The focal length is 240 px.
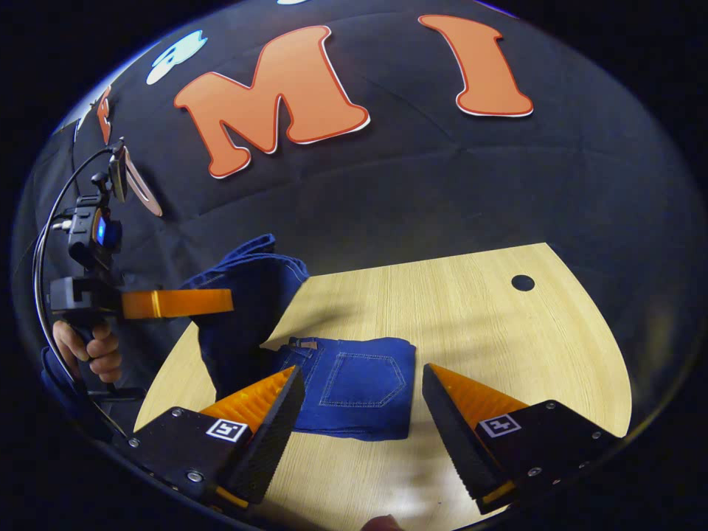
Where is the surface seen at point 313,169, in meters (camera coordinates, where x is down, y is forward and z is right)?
(-0.199, 0.396, -0.074)

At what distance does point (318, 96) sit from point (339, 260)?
417mm

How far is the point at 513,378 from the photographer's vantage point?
246mm

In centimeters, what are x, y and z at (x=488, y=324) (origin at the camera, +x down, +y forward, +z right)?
(11.5, 35.5, 23.6)

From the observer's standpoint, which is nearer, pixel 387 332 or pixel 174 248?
pixel 387 332

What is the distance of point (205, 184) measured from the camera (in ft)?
1.375

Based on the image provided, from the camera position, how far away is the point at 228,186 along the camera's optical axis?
1.389 ft

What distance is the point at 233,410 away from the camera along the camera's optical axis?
8.1 cm

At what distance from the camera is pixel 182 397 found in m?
0.362

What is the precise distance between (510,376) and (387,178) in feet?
1.402

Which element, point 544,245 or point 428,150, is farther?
point 544,245

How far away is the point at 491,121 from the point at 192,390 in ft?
2.914

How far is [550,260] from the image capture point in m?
0.431

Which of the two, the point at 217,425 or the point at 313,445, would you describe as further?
the point at 313,445

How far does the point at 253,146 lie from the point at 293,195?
141 mm

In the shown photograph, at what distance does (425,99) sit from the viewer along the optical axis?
28.3 centimetres

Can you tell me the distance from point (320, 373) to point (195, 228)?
1.702 feet

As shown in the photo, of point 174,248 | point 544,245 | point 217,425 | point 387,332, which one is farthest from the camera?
point 174,248

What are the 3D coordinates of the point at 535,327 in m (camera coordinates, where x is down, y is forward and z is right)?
(0.119, 0.307, 0.314)

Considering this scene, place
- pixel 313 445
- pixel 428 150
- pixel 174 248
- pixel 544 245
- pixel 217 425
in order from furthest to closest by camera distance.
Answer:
pixel 174 248
pixel 544 245
pixel 428 150
pixel 313 445
pixel 217 425

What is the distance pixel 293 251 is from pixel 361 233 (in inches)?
6.83

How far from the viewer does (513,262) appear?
47.5 cm

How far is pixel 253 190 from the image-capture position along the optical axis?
1.420ft
